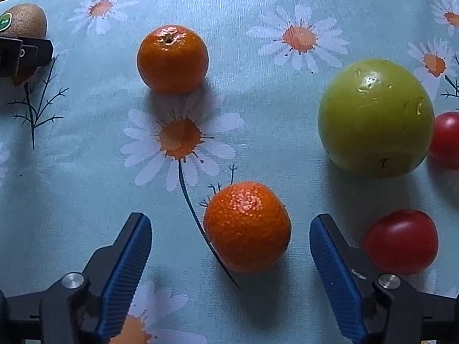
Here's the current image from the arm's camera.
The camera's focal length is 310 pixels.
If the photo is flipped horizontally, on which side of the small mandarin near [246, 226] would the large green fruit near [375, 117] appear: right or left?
left
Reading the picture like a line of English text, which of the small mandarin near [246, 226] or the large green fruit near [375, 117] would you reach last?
the large green fruit
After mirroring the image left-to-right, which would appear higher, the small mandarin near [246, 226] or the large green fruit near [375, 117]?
the large green fruit
